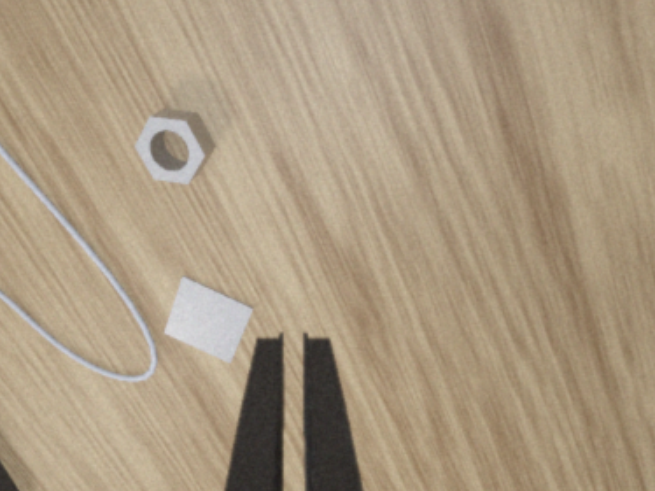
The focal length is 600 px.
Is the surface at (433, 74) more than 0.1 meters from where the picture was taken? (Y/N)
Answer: Y
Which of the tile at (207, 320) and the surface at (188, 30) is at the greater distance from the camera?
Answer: the tile at (207, 320)
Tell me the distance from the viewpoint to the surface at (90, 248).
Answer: 0.348 meters
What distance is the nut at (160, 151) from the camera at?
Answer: 0.307 meters
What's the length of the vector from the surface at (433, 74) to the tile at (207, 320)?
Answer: 0.189 meters
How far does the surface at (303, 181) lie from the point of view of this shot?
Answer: 0.307 meters
